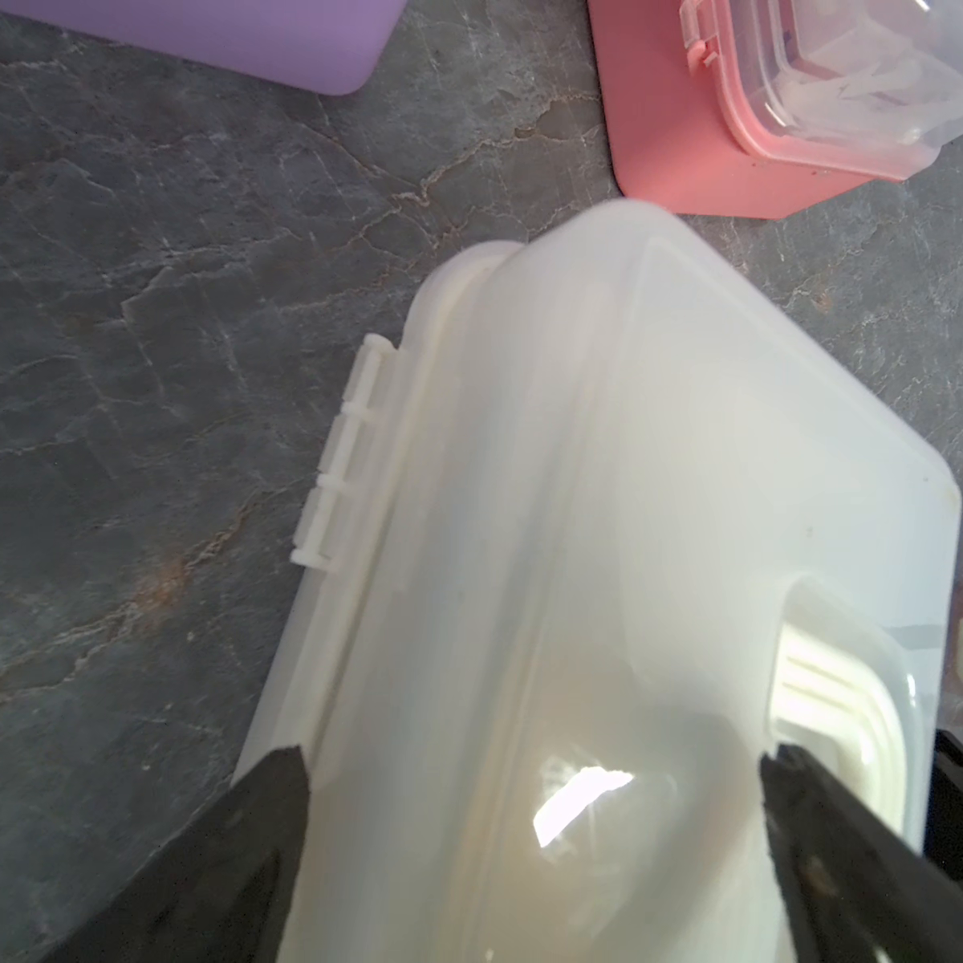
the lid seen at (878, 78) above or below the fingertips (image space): Above.
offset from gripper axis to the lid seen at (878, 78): 12.9 cm right / 12.0 cm up.
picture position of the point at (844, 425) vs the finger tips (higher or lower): Higher.
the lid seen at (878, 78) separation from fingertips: 24.8 cm.
